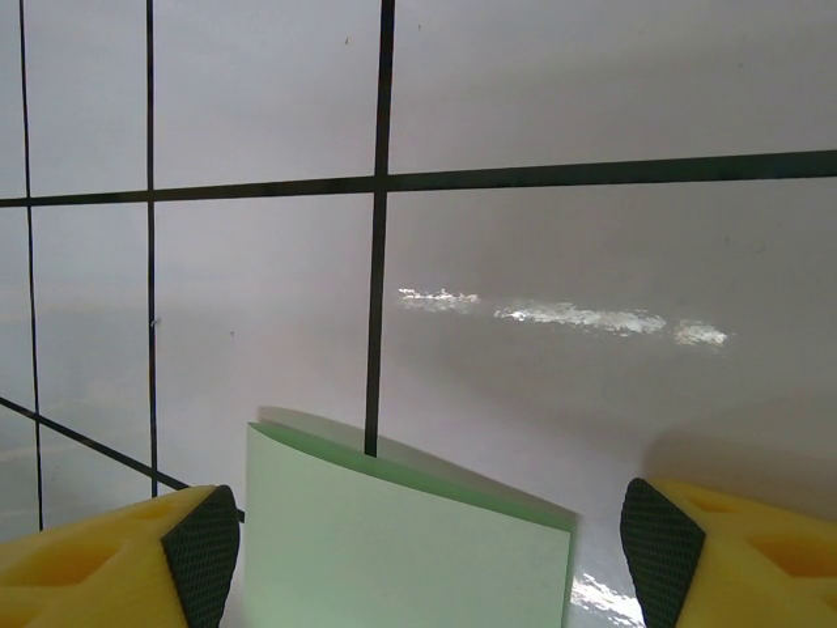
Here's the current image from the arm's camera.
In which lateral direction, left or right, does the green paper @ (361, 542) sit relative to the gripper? left
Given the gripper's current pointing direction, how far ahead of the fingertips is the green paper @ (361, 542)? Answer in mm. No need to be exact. 26
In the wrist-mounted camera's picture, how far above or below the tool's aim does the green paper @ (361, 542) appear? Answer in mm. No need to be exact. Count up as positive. -39
